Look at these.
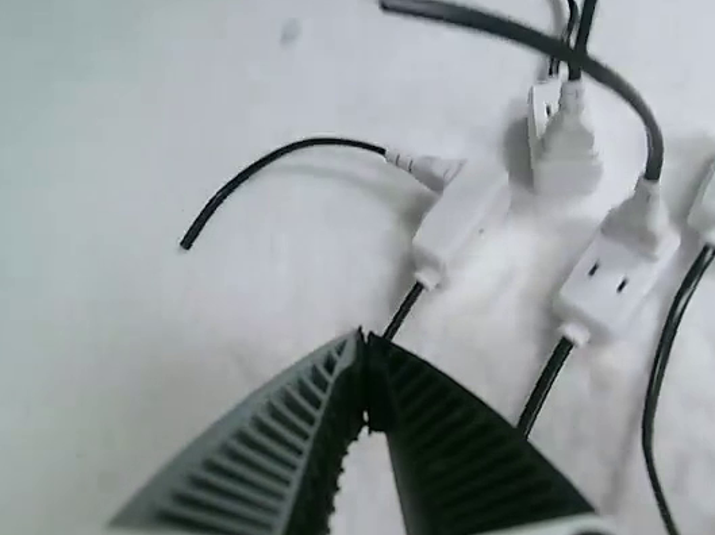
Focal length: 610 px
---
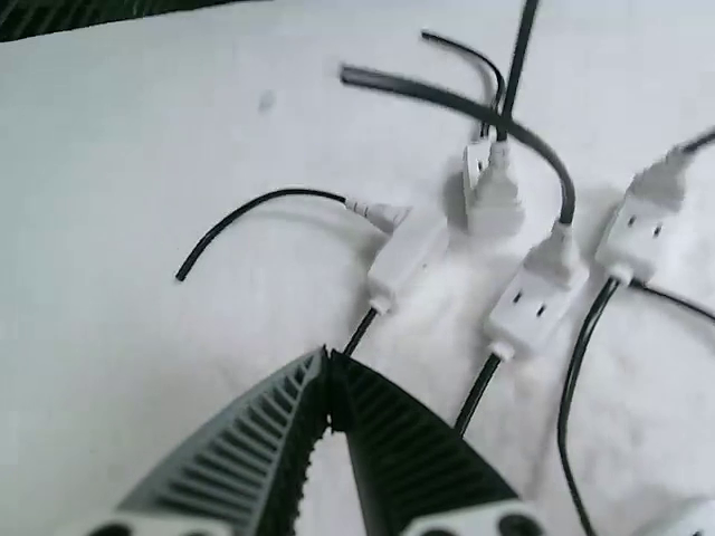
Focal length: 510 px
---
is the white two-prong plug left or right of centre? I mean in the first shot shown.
right

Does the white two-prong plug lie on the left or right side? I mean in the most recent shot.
right

